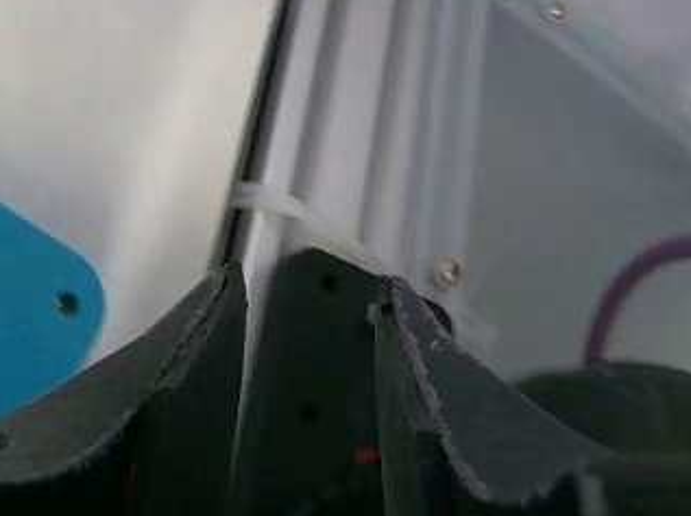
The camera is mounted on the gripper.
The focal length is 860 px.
The picture puts point (644, 86) at a depth of 44 centimeters.
The estimated depth of point (556, 155) from the camera is 37 centimeters.
Between point (393, 197) and point (70, 66), the nearer to the camera turns out to be point (70, 66).
The distance separating point (171, 477) and point (70, 66) is roughly 18 centimeters.
Between point (672, 90) and point (171, 477), the more distant from the lens is point (672, 90).
Seen from the camera, point (212, 497) lies at a depth of 11 centimeters.
